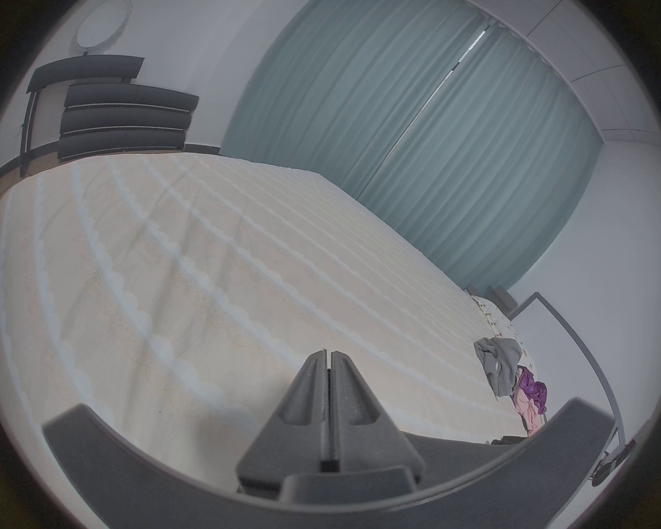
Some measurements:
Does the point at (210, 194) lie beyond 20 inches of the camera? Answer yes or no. no
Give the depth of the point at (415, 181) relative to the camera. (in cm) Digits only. 124.3
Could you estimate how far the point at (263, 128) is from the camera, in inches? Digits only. 55.9
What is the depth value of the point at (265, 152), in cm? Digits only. 151.1
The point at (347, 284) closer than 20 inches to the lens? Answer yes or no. yes
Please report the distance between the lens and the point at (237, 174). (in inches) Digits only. 16.8
